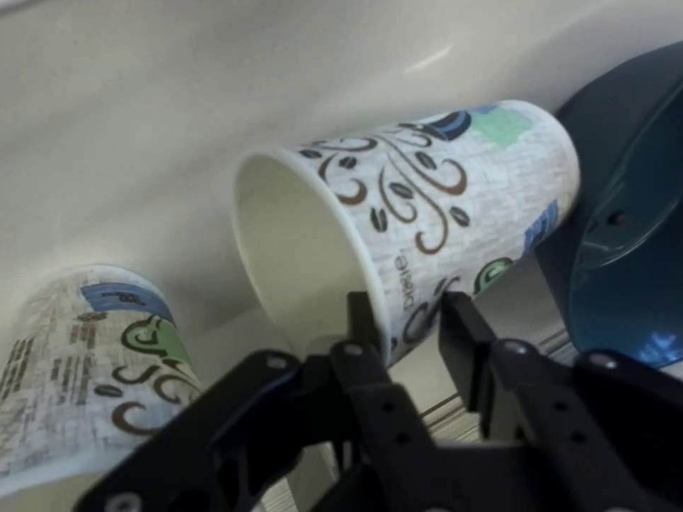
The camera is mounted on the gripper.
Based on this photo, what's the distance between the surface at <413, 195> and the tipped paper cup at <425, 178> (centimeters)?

I'd say 0.9 cm.

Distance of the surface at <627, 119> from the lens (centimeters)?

Somewhere near 20.7 cm.

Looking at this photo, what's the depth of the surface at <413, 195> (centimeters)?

About 15.5 cm from the camera.

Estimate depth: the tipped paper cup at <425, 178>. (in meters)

Its depth is about 0.160 m.

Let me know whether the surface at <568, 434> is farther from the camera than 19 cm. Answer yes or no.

No.

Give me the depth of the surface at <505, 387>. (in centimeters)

About 11.5 cm from the camera.

